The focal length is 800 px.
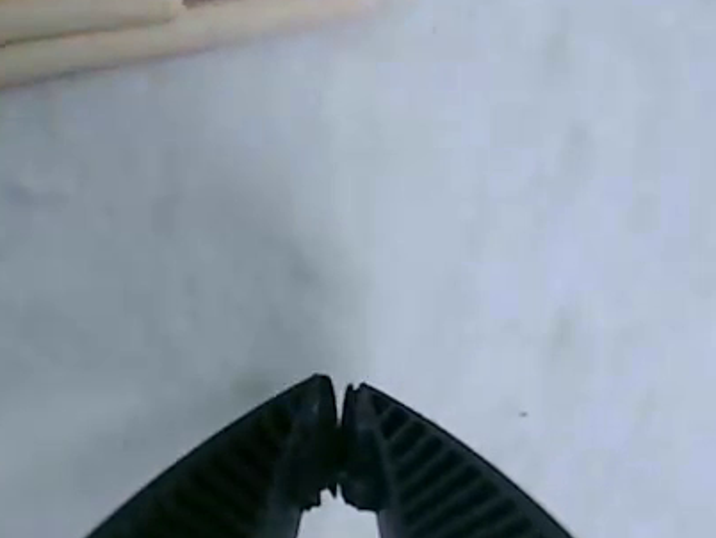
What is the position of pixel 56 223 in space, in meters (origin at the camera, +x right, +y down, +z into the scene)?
(-0.052, -0.008, 0.142)

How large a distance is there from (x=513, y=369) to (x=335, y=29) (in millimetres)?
76

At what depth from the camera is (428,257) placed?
158 mm

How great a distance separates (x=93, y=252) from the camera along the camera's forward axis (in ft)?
0.47

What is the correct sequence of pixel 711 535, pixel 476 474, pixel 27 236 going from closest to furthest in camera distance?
1. pixel 476 474
2. pixel 27 236
3. pixel 711 535

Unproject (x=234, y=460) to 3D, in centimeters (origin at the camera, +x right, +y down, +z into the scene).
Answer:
(-1.7, 2.7, 11.2)

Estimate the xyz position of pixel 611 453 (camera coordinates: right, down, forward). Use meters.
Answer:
(0.056, 0.041, 0.173)

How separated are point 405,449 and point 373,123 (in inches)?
2.54

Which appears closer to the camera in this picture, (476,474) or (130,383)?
(476,474)

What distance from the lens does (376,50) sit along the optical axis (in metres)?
0.15

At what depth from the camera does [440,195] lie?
0.517 feet

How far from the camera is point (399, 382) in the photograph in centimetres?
15.9

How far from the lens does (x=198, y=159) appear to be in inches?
5.74

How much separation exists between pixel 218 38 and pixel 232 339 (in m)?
0.05

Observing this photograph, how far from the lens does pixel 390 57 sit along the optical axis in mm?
152

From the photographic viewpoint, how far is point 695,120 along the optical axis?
0.17 meters

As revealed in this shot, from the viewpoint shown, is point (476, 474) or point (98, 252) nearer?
point (476, 474)

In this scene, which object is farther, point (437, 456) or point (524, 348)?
point (524, 348)

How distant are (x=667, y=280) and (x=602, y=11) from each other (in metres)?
0.06

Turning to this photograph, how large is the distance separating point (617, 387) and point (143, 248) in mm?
103

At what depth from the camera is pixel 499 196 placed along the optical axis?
16.1 cm

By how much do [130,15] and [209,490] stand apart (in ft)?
0.25

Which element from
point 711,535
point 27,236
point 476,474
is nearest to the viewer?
point 476,474
